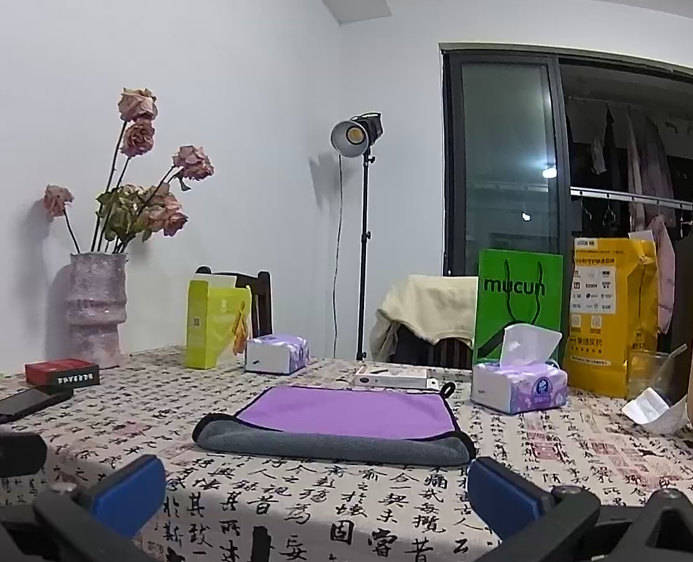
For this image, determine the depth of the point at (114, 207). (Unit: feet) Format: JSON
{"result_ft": 2.8}
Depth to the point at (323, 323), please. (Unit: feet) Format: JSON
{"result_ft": 7.5}
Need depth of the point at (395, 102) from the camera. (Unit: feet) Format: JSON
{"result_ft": 8.1}
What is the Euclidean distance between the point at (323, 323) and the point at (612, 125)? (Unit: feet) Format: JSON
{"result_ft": 9.3}
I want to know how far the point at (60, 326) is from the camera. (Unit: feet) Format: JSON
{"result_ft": 2.9}
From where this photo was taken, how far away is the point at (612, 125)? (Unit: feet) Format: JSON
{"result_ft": 10.3}
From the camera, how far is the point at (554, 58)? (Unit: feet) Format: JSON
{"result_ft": 7.4}
